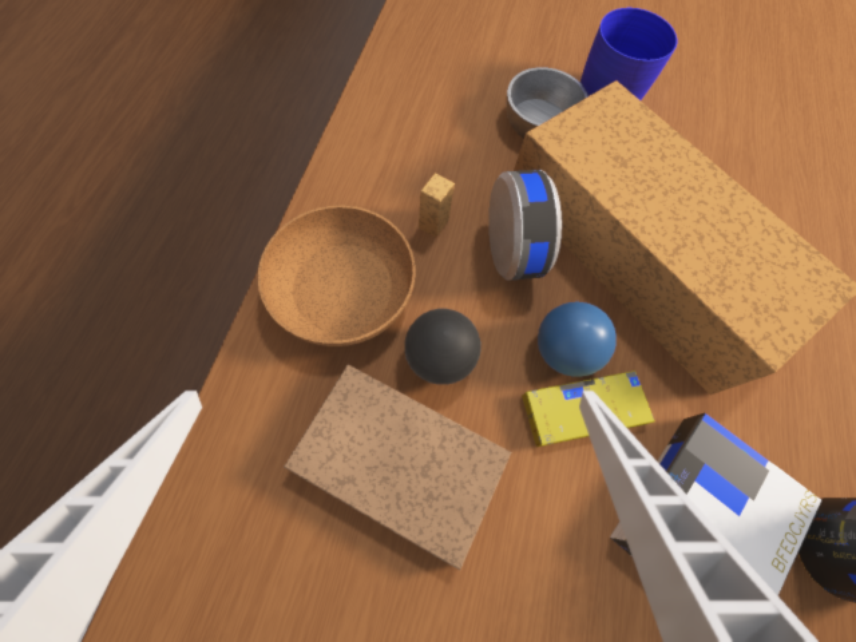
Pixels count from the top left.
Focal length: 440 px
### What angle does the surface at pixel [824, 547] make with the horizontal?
90°

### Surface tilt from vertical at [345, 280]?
90°

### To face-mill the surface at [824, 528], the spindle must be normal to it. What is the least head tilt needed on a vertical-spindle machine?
90°

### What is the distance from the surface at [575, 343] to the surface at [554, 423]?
63 mm

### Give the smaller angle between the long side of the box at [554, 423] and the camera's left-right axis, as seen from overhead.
11°

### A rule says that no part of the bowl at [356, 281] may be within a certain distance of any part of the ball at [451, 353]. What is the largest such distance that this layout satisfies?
12 mm

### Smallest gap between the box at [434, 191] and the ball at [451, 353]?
84 mm

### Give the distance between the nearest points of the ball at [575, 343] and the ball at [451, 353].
46 mm

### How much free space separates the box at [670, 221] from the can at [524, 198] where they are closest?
12 mm

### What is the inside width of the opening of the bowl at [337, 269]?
115 mm

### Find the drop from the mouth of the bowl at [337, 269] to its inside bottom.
30 mm

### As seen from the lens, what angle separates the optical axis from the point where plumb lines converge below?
22°

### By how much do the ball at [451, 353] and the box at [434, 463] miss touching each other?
16 mm

